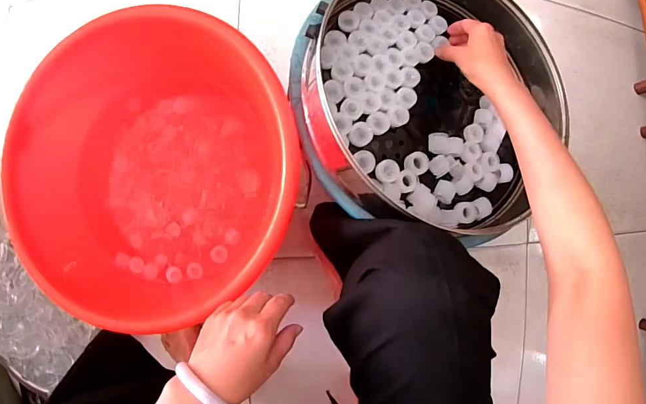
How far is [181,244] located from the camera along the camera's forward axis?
611 mm

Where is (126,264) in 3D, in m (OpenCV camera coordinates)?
(-0.284, 0.088, 0.529)

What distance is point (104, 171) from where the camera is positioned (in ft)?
1.889

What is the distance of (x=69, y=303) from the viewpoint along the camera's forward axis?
375 mm

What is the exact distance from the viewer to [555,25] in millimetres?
789

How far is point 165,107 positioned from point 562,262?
529 millimetres

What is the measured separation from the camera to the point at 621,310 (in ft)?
0.735

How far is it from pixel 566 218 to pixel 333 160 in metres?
0.225

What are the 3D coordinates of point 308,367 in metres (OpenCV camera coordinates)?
(-0.029, 0.306, 0.706)

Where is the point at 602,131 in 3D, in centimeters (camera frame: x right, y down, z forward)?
(67.5, -17.4, 80.1)

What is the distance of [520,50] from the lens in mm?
471

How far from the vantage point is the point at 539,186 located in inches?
12.56

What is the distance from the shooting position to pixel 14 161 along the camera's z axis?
1.219 ft

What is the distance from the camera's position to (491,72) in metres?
0.374
